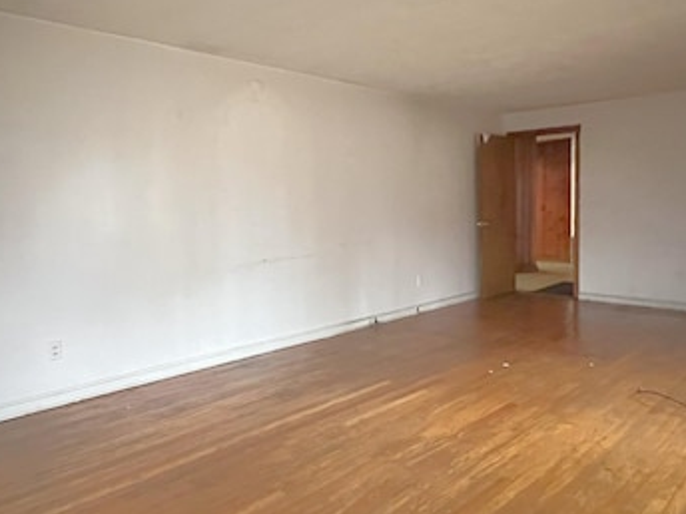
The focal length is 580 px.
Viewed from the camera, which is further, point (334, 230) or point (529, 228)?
point (529, 228)

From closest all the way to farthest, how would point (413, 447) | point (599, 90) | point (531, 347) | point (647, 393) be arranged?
1. point (413, 447)
2. point (647, 393)
3. point (531, 347)
4. point (599, 90)

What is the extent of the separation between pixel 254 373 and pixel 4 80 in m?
2.51

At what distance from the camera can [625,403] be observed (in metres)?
3.54

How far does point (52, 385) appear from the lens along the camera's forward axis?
3.59 metres

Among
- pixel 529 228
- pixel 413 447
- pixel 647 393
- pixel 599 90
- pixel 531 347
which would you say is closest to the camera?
pixel 413 447

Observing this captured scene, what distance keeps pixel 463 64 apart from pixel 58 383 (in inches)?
155

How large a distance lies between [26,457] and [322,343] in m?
2.77

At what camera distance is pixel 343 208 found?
18.4 ft

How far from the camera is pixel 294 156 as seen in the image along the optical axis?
5118 millimetres

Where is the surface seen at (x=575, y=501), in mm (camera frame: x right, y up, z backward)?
(964, -1022, -2387)

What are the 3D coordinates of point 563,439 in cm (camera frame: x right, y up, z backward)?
(114, -96, -301)

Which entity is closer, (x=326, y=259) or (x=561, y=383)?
(x=561, y=383)

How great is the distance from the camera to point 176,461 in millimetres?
2812

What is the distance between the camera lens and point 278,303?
5.03 m

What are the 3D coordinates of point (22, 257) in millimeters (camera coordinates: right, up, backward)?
(-1953, -11, -3441)

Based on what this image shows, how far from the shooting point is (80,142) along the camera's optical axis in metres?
3.69

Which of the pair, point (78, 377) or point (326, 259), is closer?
point (78, 377)

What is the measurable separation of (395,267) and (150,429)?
3.55 meters

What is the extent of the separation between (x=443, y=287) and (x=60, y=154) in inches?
180

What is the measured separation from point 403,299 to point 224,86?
3009 millimetres

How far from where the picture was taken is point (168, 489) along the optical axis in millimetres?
2527

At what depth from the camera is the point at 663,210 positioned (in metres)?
6.47
